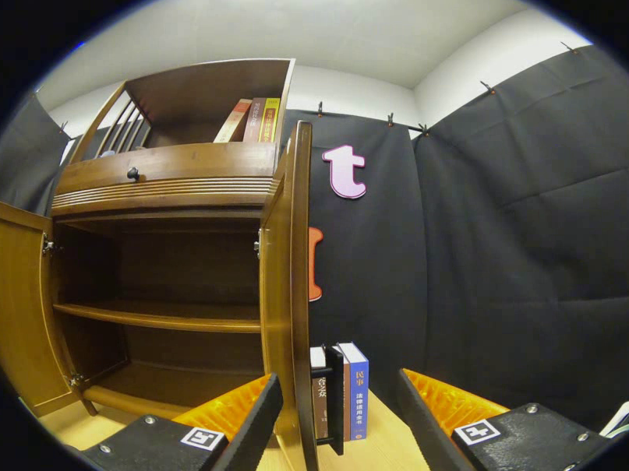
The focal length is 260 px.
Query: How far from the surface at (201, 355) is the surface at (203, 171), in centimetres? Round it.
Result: About 69 cm.
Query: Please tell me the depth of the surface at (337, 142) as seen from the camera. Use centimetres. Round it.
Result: About 118 cm.
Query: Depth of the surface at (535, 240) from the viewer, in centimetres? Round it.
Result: About 57 cm.
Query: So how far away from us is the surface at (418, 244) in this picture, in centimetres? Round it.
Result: About 105 cm.
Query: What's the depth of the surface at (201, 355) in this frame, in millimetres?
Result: About 704 mm.
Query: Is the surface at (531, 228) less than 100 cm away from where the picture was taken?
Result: Yep.
